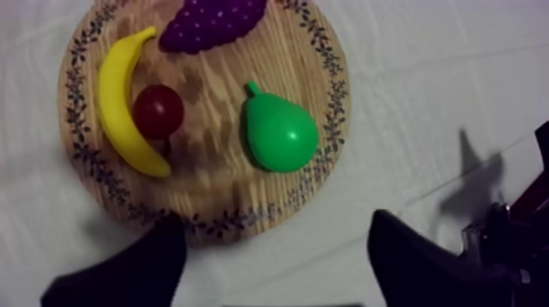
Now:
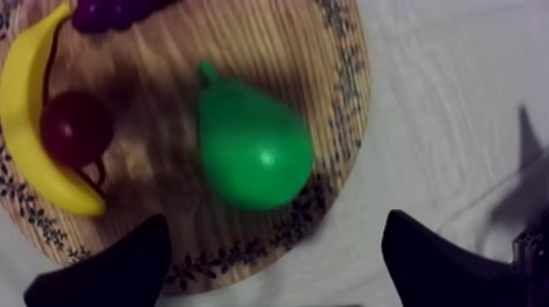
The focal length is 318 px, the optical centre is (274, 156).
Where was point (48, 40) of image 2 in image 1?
[138, 49]
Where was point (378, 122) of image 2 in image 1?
[355, 131]
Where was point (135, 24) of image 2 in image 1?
[201, 52]
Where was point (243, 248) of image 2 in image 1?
[265, 208]
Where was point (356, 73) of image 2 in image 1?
[342, 97]
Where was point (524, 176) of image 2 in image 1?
[466, 181]
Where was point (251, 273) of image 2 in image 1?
[269, 226]
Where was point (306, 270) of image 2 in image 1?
[306, 231]
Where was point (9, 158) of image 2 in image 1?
[88, 129]
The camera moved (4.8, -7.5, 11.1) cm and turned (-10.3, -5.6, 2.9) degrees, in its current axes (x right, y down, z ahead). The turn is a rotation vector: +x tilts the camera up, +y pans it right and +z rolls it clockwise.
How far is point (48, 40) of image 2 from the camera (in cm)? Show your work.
Same point in image 1: (138, 49)
Lens distortion: too large to triangulate
Depth ~ 17.9 cm
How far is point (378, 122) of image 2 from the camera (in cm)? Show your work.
Same point in image 1: (355, 131)
Lens distortion: small
Without the rotation = (355, 131) rotated by (10.3, 5.6, -2.9) degrees = (389, 65)
Shift in y = 65 - 122 = -57 px
Pixels from centre = 65 - 156 = -91 px
Depth = (focal length * move down - pixels from centre * move ahead) / shift = (318 * (-7.5) - (-91) * 11.1) / (-57) = (-2385 - (-1010.1)) / (-57) = -1374.9 / (-57) = 24.1 cm
